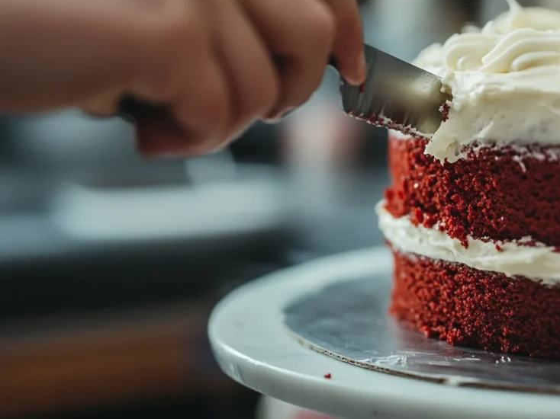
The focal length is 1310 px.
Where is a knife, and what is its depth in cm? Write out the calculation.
Location: (366, 101)
Edge pixels: (120, 106), (448, 94)
Apparent size = sqrt((448 - 120)^2 + (106 - 94)^2) = 328 px
Real size: about 11.5 cm
Distance from the camera = focal length * real size / apparent size = 1310 * 11.5 / 328 = 45.9 cm
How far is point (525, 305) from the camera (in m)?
0.471
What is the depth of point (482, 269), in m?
0.482
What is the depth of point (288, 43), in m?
0.369
